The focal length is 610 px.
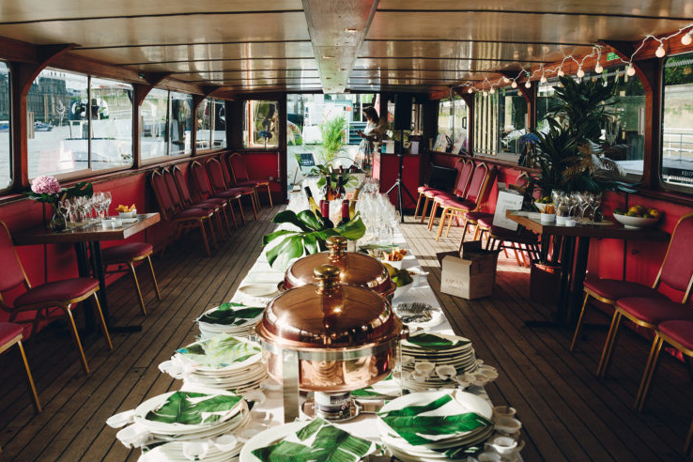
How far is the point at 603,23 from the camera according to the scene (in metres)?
4.22

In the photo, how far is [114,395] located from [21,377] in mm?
826

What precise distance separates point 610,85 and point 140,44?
4149 mm

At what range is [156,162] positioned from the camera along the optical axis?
8839mm

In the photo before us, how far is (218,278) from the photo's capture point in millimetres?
6852

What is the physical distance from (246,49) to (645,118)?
3625mm

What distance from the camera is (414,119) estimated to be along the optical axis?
527 inches

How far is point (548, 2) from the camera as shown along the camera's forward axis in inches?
137

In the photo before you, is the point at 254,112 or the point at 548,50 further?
the point at 254,112

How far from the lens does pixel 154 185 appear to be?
7.76 meters

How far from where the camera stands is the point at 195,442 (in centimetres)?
139

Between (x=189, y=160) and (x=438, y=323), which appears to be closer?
(x=438, y=323)

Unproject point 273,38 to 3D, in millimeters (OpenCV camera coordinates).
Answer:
(-599, -1589, 4947)

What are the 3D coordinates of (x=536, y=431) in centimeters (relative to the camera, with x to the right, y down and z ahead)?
(105, 111, 342)

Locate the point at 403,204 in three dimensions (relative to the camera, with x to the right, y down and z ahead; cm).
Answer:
(110, -52, 1181)

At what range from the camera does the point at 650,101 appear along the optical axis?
17.1 feet

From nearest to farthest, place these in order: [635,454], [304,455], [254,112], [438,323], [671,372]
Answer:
[304,455], [438,323], [635,454], [671,372], [254,112]

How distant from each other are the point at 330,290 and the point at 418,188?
999 centimetres

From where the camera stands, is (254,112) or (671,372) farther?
(254,112)

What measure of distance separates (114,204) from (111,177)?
295 mm

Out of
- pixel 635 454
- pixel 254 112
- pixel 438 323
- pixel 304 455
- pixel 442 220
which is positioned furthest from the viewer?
pixel 254 112

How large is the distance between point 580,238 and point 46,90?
16.7 feet

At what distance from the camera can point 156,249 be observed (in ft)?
26.9
